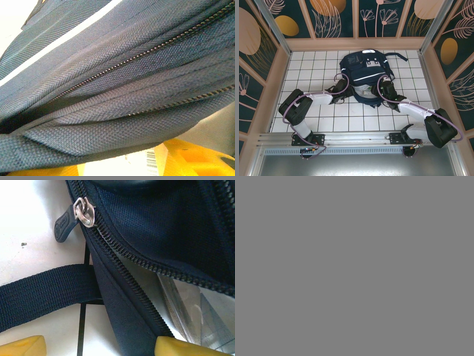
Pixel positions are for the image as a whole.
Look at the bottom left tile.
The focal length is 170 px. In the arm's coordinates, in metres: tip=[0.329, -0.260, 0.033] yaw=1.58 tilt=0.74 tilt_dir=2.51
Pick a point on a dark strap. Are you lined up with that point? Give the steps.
Dark strap: at (27, 303)
Spot straight below the gripper: (84, 336)
Offset right in the picture: about -0.037 m
Offset up in the picture: about 0.022 m
Picture right, in the arm's axes = (cos(yaw), sin(yaw)) = (cos(1.58), sin(1.58)) = (-0.009, 1.000)
Picture up, in the arm's axes = (-sin(yaw), cos(yaw)) = (-1.000, -0.009)
Move = offset right * picture right + offset up * picture up = -0.037 * (-0.009, 1.000) + 0.022 * (-1.000, -0.009) = (-0.022, -0.037) m
Goal = tip + move = (0.329, -0.260) + (-0.022, -0.037) = (0.307, -0.297) m
Length of the move = sqrt((-0.022)^2 + (-0.037)^2) = 0.043 m
Lined up (within 0.02 m)? 0.043 >= 0.02, so no
